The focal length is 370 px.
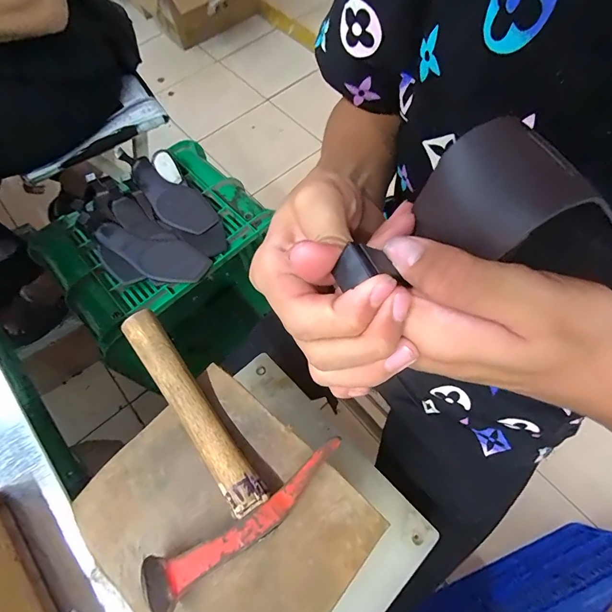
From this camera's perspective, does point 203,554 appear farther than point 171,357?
No

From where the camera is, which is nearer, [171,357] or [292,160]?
[171,357]

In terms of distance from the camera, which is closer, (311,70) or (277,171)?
(277,171)

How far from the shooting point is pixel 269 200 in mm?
1419

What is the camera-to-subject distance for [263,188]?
4.760ft

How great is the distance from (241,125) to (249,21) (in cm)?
72.3

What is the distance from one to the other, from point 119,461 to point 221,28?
2123 mm

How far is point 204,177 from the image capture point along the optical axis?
2.467ft

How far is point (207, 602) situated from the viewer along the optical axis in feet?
0.787

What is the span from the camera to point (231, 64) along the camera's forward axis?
1775 mm

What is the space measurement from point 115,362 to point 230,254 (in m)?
0.258

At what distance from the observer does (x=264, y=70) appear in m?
1.712

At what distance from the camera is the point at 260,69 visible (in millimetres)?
1716

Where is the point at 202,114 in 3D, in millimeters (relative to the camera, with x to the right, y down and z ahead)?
(-500, -927, 1774)

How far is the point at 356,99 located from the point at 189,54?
74.11 inches

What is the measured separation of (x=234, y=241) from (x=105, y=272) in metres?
0.231

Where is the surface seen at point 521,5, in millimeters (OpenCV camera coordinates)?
(96, -134, 163)

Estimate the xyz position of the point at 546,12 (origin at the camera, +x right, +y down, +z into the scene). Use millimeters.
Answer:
(104, -127, 158)

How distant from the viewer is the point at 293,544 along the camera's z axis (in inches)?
9.91

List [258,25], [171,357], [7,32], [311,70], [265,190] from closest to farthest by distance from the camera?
[171,357], [7,32], [265,190], [311,70], [258,25]

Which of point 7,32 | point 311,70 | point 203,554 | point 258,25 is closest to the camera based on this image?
point 203,554

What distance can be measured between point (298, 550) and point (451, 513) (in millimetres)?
263

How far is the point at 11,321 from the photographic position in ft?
2.983
